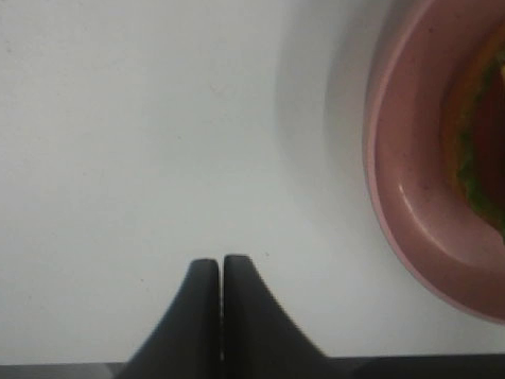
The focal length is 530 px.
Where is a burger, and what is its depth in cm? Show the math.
Location: (502, 135)
Opposite edges: (494, 30), (494, 228)
Apparent size = 228 - 30 = 198 px
True size ≈ 8.9 cm
Depth = focal length × true size / apparent size = 530 × 8.9 / 198 = 23.8 cm
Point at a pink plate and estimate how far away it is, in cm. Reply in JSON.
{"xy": [401, 167], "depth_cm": 25.0}
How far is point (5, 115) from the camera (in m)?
0.236
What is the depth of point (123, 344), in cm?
27.3
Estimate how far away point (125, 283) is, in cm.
26.3
